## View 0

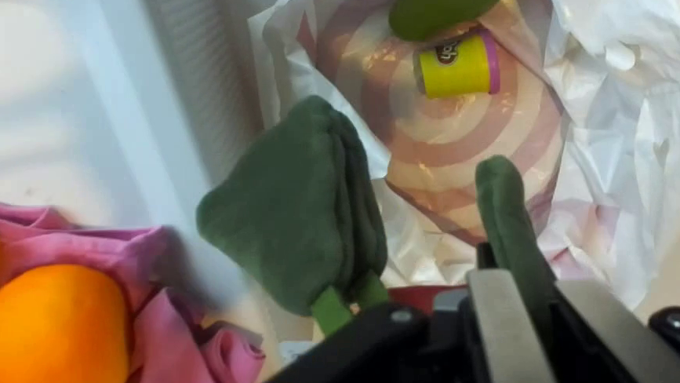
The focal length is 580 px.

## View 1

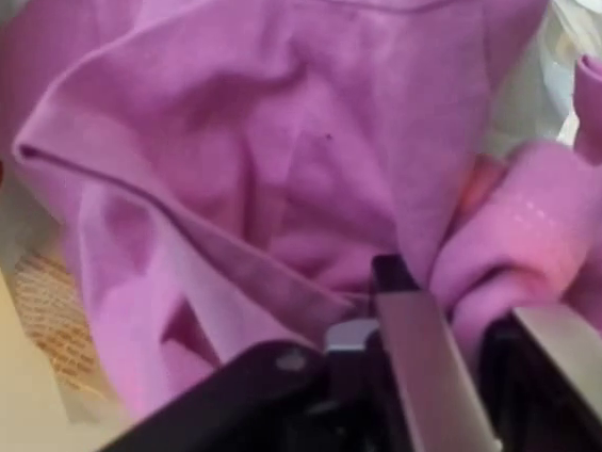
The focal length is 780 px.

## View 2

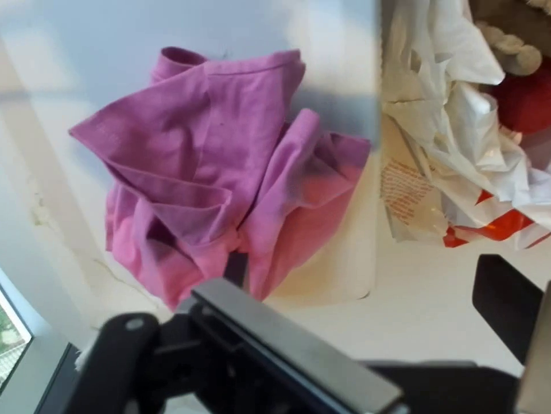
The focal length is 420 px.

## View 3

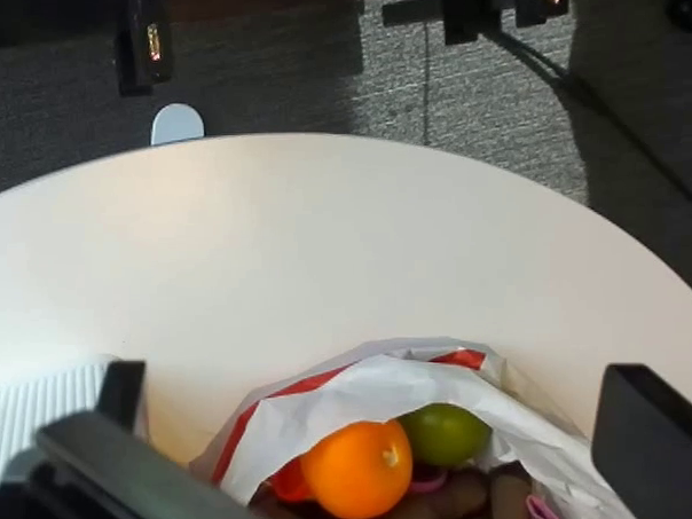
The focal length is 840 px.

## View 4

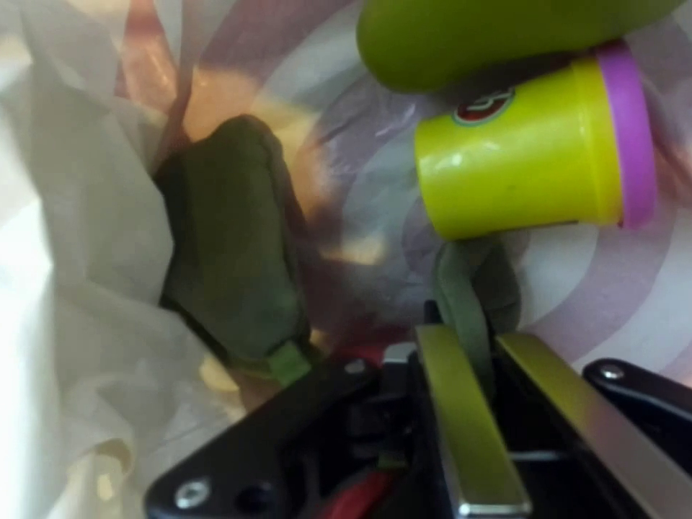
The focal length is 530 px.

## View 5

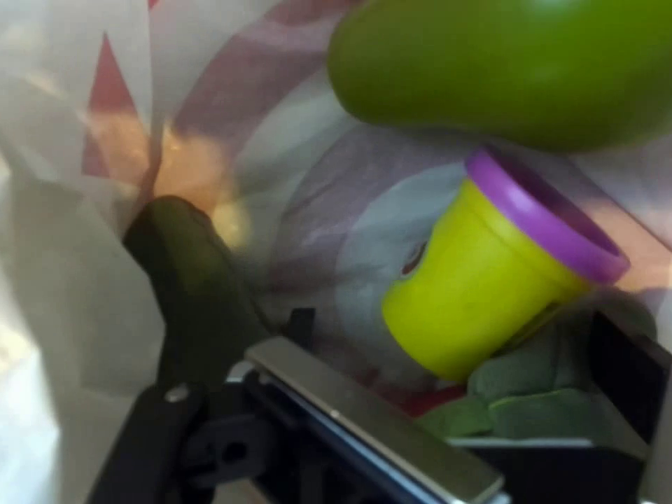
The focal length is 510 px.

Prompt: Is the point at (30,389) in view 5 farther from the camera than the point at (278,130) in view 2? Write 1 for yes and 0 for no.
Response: 0

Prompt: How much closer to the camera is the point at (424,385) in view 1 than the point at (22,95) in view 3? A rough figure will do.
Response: 114cm.

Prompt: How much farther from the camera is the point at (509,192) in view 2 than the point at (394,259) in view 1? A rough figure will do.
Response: 20cm.

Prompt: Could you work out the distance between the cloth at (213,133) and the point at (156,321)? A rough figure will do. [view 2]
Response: 16cm.

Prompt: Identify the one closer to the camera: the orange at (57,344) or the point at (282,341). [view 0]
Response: The orange at (57,344).

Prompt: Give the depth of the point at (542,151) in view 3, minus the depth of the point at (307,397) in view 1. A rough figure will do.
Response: 138cm.

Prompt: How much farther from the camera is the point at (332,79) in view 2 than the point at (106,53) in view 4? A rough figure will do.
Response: 12cm.

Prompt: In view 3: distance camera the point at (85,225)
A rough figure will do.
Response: 54cm.

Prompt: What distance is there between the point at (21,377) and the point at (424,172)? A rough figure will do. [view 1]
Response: 36cm.

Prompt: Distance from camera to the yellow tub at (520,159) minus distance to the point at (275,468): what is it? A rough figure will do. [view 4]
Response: 5cm.

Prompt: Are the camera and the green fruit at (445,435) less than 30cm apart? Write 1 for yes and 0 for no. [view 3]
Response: 0

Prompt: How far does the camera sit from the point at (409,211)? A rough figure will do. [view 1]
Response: 15cm.

